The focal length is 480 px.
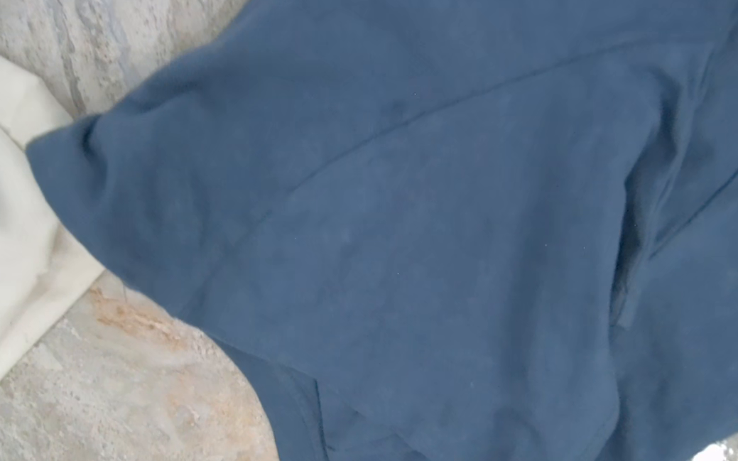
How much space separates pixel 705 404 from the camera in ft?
0.648

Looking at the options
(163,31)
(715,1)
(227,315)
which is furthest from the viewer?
(227,315)

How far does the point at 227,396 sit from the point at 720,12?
0.812 ft

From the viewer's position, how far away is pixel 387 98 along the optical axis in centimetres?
18.7

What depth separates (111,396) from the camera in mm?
246

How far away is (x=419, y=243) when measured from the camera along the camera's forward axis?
202 mm

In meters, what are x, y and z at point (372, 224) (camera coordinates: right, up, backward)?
(0.001, 0.002, -0.201)

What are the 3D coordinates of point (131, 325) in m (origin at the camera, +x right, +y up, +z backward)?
(-0.123, -0.046, -0.233)

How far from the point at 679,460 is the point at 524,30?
17.3cm

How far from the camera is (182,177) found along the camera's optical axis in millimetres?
201

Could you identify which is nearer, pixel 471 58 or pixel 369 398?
pixel 471 58

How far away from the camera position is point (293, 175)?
0.197 m

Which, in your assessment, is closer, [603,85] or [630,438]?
[603,85]

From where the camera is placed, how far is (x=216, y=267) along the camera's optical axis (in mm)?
211

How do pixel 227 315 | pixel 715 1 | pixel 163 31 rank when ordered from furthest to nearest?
pixel 227 315 → pixel 163 31 → pixel 715 1

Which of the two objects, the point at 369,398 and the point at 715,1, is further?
the point at 369,398

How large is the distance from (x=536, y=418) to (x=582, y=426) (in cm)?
1.8

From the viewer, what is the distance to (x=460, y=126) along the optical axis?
188mm

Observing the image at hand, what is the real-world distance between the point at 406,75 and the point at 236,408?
17.2 cm

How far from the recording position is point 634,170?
18.7cm

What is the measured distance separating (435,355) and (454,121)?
0.316 feet

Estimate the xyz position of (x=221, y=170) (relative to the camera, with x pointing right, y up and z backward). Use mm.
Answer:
(-63, 23, -198)

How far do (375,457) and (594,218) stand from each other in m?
0.140
